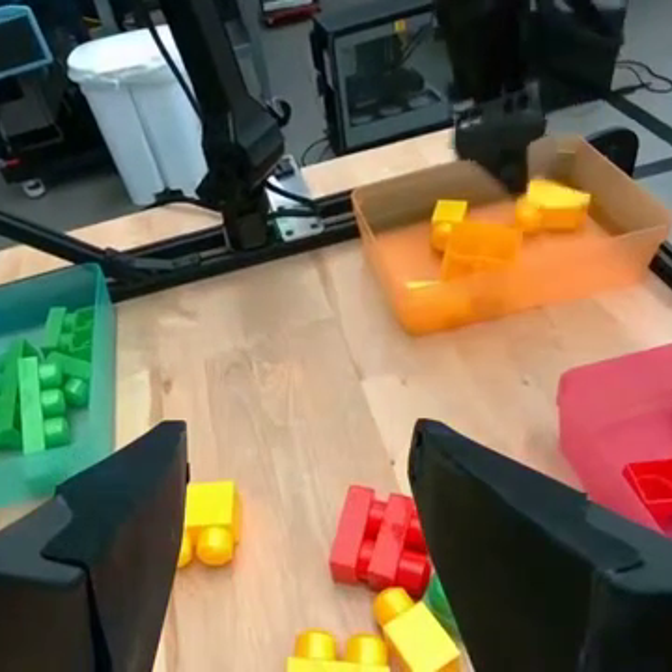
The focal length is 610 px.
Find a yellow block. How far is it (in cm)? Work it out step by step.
Location: (211, 501)
Opposite edges: (209, 484), (209, 564)
Apparent size = 564 - 484 = 80 px
Real size ≈ 5.9 cm
Distance = focal length · real size / apparent size = 610 · 5.9 / 80 = 45.0 cm
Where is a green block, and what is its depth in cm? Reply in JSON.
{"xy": [79, 385], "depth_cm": 58.7}
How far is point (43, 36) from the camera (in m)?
2.32
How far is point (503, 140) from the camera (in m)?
0.40
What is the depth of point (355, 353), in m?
0.58
